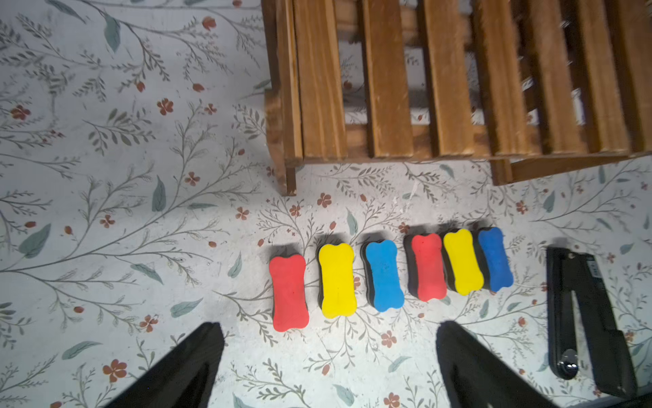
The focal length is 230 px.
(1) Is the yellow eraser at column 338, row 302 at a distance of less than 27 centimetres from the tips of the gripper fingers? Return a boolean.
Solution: true
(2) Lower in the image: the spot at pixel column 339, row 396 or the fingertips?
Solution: the spot at pixel column 339, row 396
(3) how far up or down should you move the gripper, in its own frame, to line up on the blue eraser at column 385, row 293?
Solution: down: 10.5 centimetres
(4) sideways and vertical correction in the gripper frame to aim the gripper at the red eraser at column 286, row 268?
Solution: left: 4.0 centimetres, down: 7.1 centimetres
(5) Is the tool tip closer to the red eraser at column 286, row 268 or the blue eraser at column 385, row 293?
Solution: the red eraser
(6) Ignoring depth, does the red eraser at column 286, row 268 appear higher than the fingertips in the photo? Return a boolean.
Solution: true
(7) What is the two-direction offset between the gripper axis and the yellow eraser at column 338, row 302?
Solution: right: 1.3 centimetres, down: 10.5 centimetres
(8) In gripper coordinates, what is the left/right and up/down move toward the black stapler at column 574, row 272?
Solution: right: 31.2 centimetres, down: 11.3 centimetres
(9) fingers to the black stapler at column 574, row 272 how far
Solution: 36.7 centimetres
